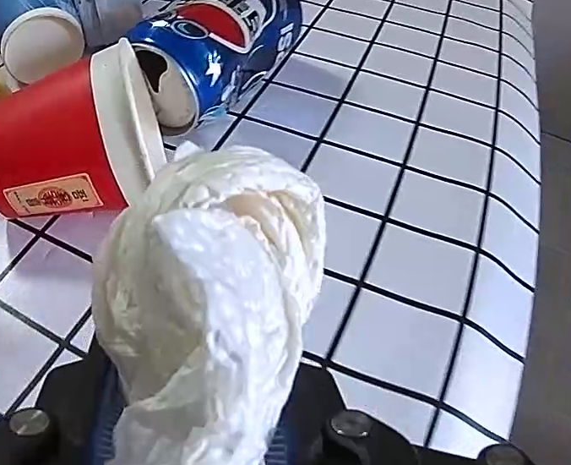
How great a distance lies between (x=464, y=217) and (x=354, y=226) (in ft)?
0.179

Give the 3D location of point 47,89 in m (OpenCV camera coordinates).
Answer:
(-0.094, -0.057, 0.186)

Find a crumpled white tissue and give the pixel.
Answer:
(204, 326)

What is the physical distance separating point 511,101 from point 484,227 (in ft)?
0.377

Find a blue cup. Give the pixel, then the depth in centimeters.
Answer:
(29, 13), 25.5 centimeters

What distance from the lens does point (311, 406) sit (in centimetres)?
9.0

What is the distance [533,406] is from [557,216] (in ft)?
1.980

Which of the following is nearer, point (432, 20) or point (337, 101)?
point (337, 101)

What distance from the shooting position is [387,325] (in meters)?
0.194

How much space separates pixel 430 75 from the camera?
307 mm

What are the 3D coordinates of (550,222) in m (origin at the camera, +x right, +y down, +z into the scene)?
(0.776, -0.013, 1.371)

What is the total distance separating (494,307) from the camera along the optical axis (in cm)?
20.5

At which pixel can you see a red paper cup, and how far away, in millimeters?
[54,157], 182 millimeters

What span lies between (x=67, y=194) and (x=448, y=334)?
15.9cm

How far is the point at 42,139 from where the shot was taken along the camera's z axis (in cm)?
18.0

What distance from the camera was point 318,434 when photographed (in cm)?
8.4

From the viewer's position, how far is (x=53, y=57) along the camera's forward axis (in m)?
0.274

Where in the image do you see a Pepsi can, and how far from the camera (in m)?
(223, 38), 0.227 m

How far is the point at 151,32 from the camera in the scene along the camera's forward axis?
216 millimetres

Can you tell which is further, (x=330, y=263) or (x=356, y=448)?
(x=330, y=263)

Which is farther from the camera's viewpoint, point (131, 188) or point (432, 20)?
point (432, 20)
